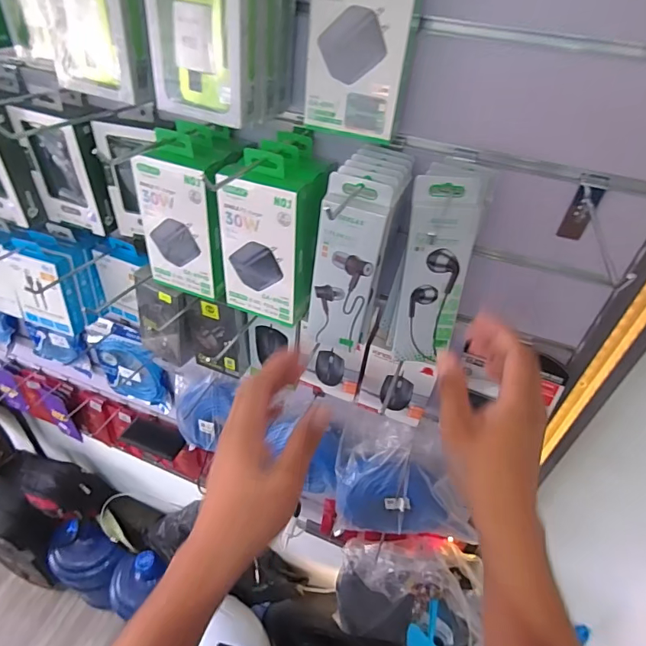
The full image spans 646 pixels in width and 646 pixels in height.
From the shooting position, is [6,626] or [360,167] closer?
[360,167]

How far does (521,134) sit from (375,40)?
213mm

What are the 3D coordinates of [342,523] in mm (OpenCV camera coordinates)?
(35, 365, 792)

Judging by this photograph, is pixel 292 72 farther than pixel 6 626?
No

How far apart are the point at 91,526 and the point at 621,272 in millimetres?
1615

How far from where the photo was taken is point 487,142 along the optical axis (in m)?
0.510

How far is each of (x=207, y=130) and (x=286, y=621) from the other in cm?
144.8

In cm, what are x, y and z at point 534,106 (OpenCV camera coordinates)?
(22.7, -23.1, 46.4)

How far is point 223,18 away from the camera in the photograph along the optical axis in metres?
0.350

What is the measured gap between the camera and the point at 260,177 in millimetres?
418

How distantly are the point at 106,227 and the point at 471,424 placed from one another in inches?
21.82

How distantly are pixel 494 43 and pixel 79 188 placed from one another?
21.23 inches

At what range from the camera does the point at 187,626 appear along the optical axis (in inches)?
11.54

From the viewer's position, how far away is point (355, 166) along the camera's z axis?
0.418 m

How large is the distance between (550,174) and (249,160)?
0.297 m

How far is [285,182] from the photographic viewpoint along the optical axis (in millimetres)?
418

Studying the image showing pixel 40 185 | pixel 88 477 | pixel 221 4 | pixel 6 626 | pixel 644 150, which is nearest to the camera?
pixel 221 4

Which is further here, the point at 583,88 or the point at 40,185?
the point at 40,185

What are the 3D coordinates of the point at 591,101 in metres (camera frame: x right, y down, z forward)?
(0.264, -0.218, 0.428)

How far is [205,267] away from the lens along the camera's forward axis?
1.679 feet

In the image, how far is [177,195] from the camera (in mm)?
461

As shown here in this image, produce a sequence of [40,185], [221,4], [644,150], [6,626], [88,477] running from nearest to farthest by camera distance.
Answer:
[221,4], [644,150], [40,185], [88,477], [6,626]

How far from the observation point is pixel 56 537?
1.410 metres
